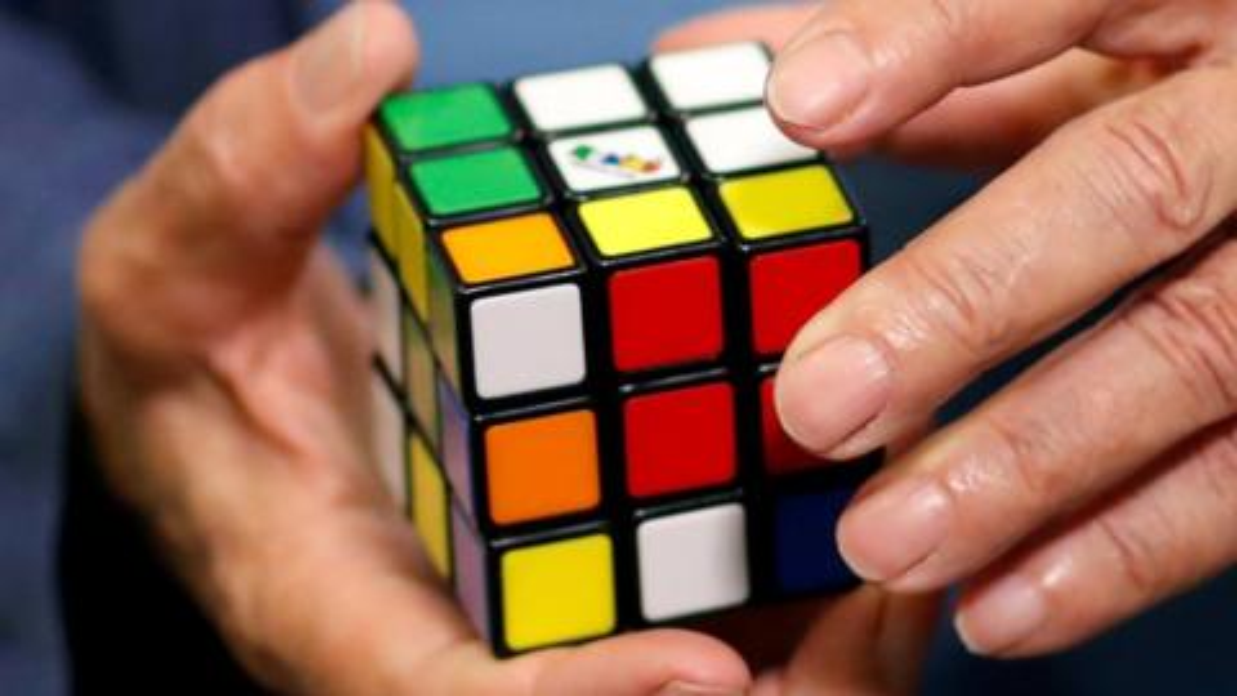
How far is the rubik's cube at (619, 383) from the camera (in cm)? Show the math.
Edges: (603, 64), (603, 637)
Real span ≈ 7.7 cm
Span in pixels = 637 - 64 = 573 px
Focal length ≈ 3820 px
Depth = focal length × real span / span in pixels = 3820 × 7.7 / 573 = 51.3 cm
